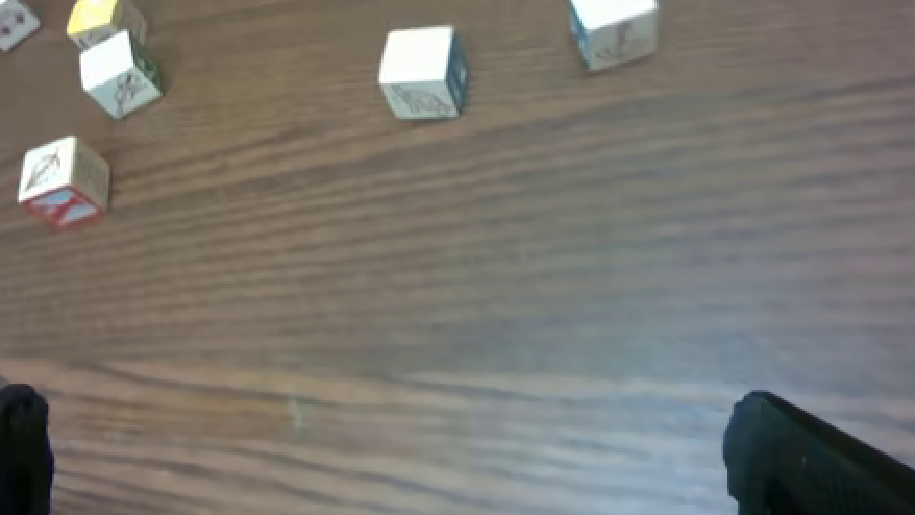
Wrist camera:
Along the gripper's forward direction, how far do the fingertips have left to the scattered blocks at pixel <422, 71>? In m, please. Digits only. 0.210
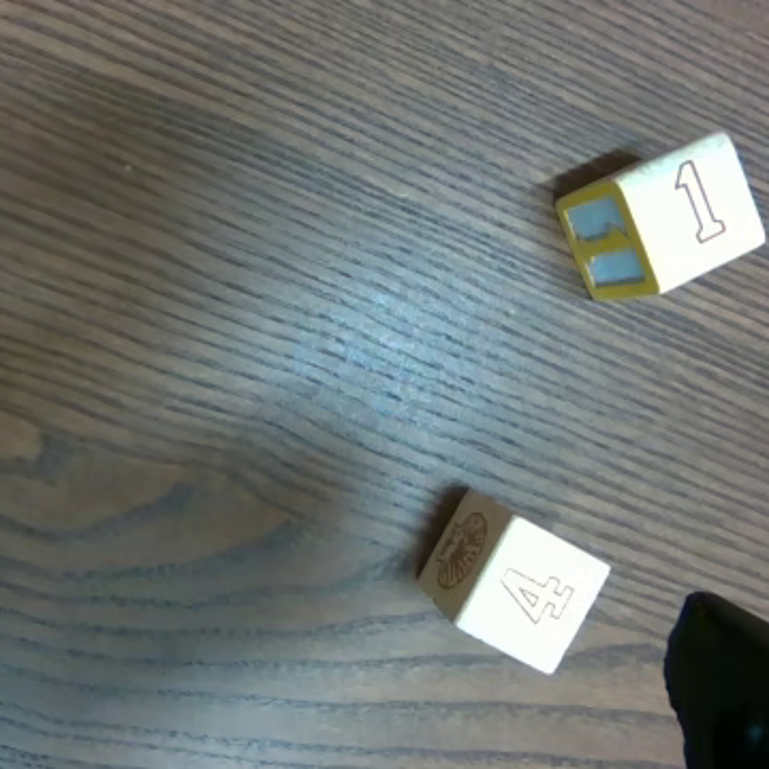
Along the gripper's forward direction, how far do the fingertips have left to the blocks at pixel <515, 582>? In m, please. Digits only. 0.055
